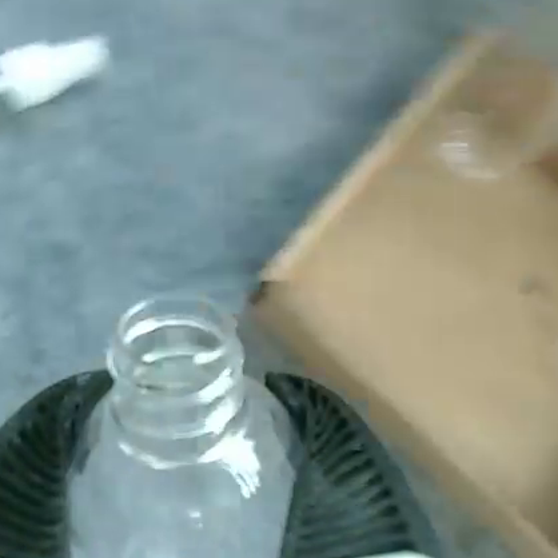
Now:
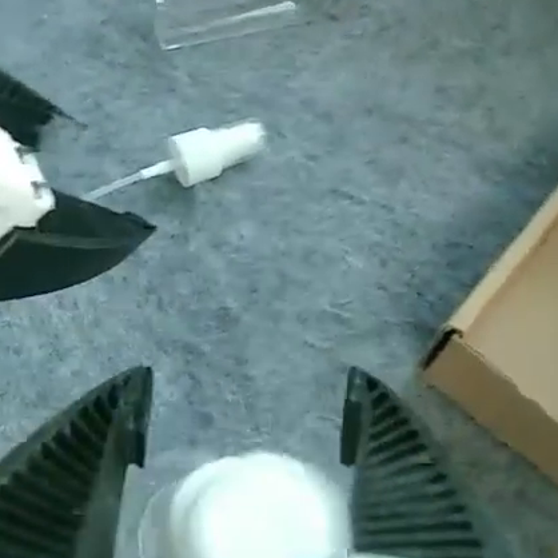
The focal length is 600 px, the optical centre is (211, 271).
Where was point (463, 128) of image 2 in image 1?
[308, 56]
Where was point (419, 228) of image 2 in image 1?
[258, 162]
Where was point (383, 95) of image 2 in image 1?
[232, 14]
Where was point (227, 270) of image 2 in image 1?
[62, 204]
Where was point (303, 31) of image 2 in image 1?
out of view
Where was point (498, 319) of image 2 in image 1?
[323, 254]
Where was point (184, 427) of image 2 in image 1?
[16, 370]
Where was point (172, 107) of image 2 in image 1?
[2, 13]
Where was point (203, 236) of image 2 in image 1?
[37, 167]
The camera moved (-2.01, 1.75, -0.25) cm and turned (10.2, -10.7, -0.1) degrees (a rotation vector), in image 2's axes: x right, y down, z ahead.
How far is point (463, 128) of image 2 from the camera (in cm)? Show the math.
Match in image 1: (308, 56)
Lens distortion: small
Without the rotation = (308, 56) rotated by (-10.2, 10.7, 0.1) degrees = (421, 164)
Parallax in x = 421 - 463 = -42 px
Pixels from centre = 421 - 211 = 210 px
Depth = (focal length * move right - pixels from centre * move ahead) / parallax = (600 * (-2.01) - 210 * (-0.25)) / (-42) = (-1206 - (-52.5)) / (-42) = -1153.5 / (-42) = 27.5 cm
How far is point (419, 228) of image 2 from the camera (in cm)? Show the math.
Match in image 1: (258, 162)
Lens distortion: small
Without the rotation = (258, 162) rotated by (-10.2, 10.7, 0.1) degrees = (372, 269)
Parallax in x = 372 - 419 = -47 px
Pixels from centre = 372 - 211 = 161 px
Depth = (focal length * move right - pixels from centre * move ahead) / parallax = (600 * (-2.01) - 161 * (-0.25)) / (-47) = (-1206 - (-40.25)) / (-47) = -1165.75 / (-47) = 24.8 cm
